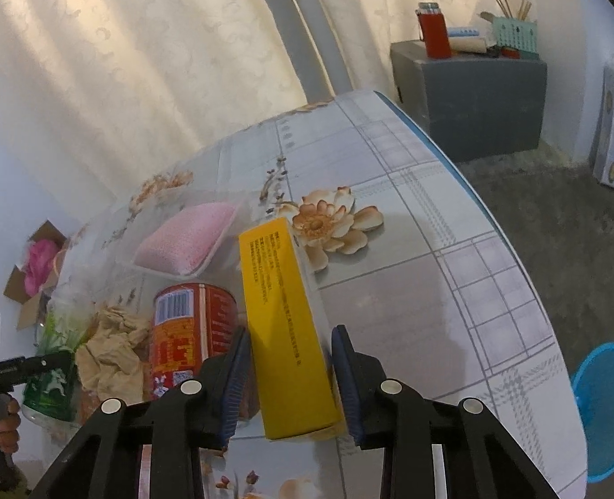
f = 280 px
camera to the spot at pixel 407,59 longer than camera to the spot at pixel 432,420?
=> Yes
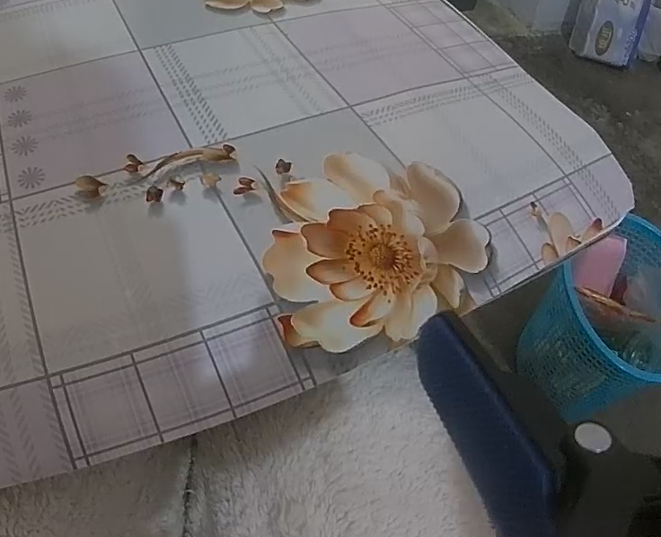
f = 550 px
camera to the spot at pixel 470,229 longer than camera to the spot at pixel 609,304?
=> No
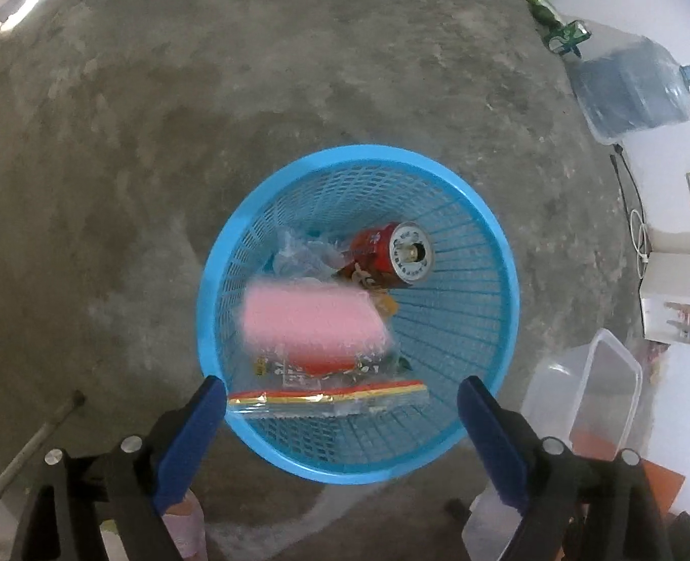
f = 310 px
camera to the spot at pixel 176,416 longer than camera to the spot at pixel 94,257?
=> No
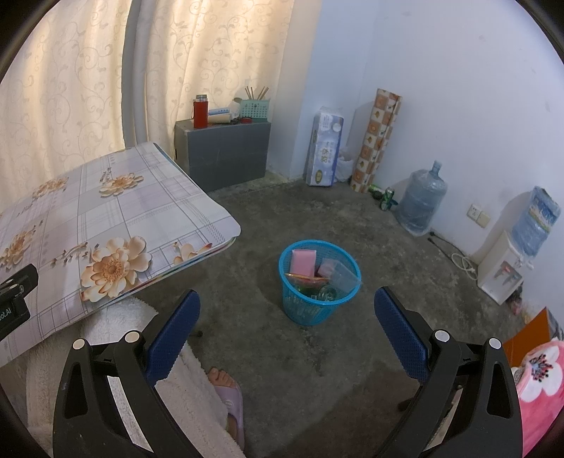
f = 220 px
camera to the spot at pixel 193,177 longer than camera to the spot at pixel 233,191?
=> No
